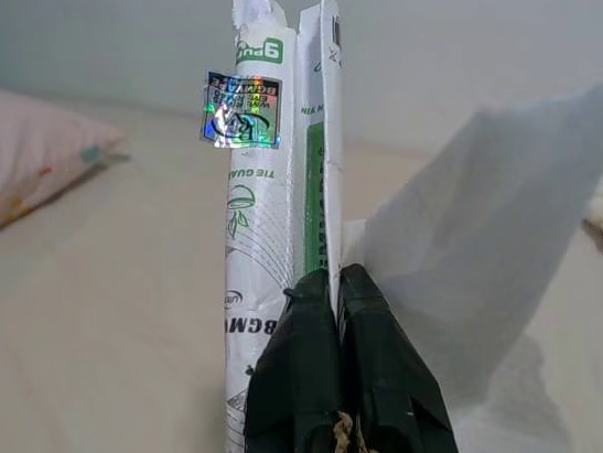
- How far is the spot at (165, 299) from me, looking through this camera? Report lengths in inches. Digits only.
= 19.1
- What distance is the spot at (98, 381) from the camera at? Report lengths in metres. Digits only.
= 0.393
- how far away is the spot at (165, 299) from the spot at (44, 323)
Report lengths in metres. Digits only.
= 0.121
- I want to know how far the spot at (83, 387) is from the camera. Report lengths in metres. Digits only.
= 0.388
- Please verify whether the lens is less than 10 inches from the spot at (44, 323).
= No
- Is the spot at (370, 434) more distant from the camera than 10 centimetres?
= No
